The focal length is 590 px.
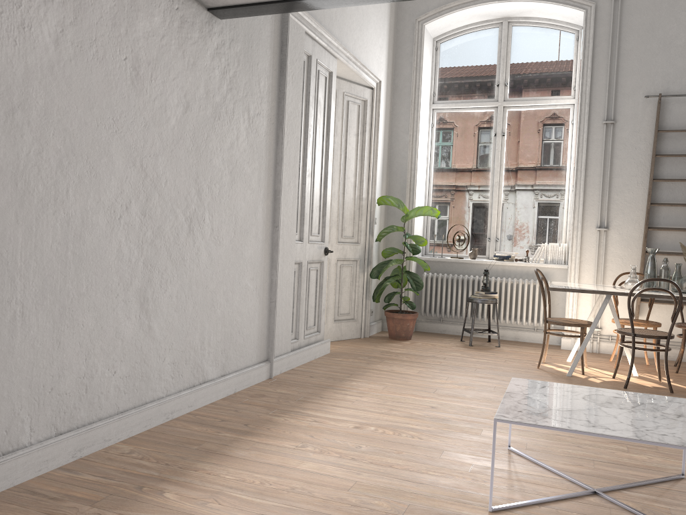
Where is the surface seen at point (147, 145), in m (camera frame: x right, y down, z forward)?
(-1.05, -0.63, 3.19)

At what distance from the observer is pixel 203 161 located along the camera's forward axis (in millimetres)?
3673

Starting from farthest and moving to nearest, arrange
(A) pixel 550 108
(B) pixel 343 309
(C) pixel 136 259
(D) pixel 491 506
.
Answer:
(A) pixel 550 108
(B) pixel 343 309
(C) pixel 136 259
(D) pixel 491 506

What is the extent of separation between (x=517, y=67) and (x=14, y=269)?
21.1 feet

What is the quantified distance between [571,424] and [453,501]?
60 cm

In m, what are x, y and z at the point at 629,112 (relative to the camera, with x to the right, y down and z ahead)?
(3.08, -1.61, 6.39)

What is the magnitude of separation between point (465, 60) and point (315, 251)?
369cm

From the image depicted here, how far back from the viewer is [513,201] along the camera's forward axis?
7.32m

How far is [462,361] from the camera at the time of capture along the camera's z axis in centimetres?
569

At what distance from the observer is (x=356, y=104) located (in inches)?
257

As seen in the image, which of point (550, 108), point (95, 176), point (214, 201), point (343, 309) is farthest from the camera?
point (550, 108)

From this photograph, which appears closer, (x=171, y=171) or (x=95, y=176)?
(x=95, y=176)

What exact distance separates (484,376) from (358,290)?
203 centimetres

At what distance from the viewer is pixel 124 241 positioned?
3.07 m

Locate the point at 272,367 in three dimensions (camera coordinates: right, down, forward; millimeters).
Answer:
(-549, 816, 4615)

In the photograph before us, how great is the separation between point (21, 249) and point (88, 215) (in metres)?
0.40

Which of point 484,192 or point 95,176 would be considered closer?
point 95,176

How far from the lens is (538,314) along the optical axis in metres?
7.02

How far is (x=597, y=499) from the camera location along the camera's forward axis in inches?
104

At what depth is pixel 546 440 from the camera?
3.43 metres

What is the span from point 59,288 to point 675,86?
20.5 ft

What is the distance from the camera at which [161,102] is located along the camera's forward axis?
10.7 feet

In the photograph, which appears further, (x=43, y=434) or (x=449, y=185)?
(x=449, y=185)
